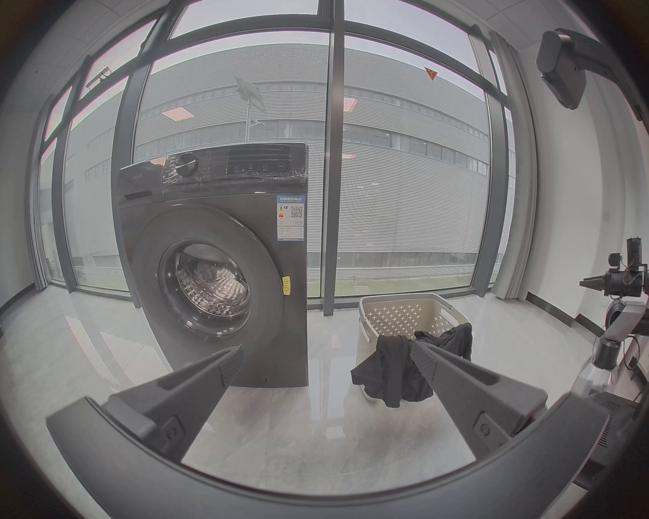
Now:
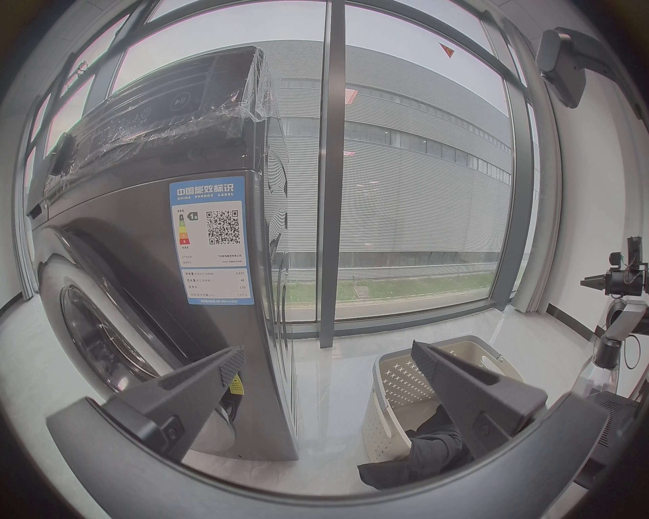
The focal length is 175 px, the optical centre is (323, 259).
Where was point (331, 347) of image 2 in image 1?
[332, 316]
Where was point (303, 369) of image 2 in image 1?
[310, 329]
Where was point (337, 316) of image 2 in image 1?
[337, 293]
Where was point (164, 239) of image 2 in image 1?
[268, 217]
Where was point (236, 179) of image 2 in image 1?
[301, 197]
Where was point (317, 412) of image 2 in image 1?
[322, 356]
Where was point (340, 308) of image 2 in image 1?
[339, 286]
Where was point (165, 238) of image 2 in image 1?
[269, 216]
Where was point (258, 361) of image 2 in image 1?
[300, 274]
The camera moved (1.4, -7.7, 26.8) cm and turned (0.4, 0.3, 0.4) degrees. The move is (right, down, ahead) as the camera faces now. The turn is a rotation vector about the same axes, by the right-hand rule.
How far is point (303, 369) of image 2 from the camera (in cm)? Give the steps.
Same point in image 1: (310, 329)
Lens distortion: too large to triangulate
Depth ≈ 70.2 cm
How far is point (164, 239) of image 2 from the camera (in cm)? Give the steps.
Same point in image 1: (268, 217)
Lens distortion: too large to triangulate
Depth ≈ 12.5 cm
